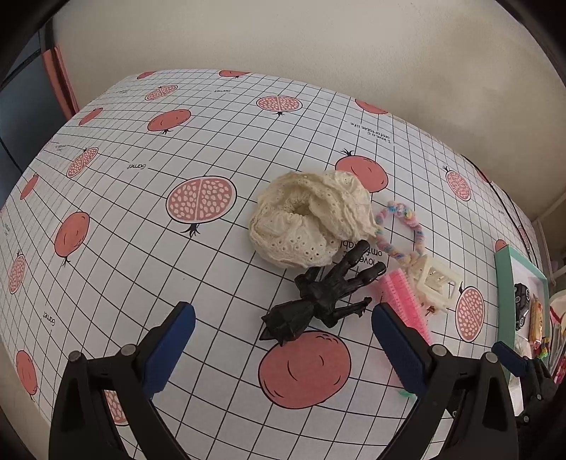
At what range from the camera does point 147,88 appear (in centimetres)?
33.1

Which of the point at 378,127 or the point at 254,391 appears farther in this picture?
the point at 378,127

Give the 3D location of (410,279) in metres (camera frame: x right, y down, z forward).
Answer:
(0.116, 0.032, 0.169)

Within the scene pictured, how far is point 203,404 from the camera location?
123 millimetres

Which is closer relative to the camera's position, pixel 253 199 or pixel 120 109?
pixel 253 199

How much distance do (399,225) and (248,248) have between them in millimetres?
160

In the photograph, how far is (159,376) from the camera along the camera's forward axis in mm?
63

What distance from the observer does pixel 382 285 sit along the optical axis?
16.1cm

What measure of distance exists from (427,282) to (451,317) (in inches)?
2.48

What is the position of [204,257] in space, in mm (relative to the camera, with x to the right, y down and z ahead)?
(-66, 12, 177)

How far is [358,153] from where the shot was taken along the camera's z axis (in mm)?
256

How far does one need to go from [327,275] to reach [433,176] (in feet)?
0.832

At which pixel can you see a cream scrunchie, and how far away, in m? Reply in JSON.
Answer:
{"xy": [311, 216], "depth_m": 0.162}

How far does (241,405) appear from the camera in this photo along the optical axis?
0.127 metres

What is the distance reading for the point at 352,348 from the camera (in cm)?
15.3

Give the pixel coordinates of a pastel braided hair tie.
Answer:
(399, 230)

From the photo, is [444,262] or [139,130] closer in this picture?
[444,262]

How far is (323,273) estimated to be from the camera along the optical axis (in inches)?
6.89

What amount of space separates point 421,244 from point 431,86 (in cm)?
38.9
